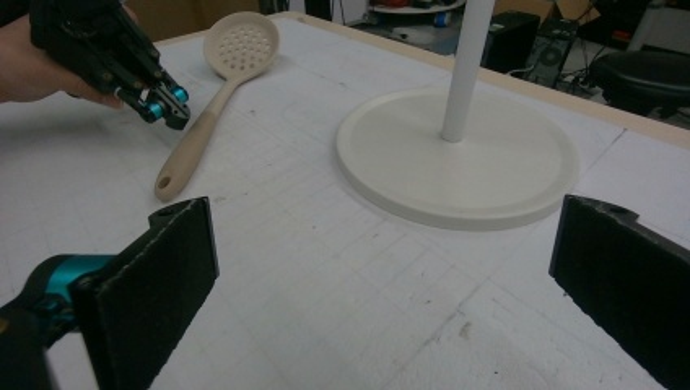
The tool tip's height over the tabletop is 9.6 centimeters.
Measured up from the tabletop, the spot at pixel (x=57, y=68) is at 7.4 centimeters.
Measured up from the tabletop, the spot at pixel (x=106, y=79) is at 6.8 centimeters.
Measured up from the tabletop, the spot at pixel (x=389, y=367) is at 0.0 centimeters.
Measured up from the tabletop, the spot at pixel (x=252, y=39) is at 3.3 centimeters.
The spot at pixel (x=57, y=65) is 7.6 centimeters above the tabletop.
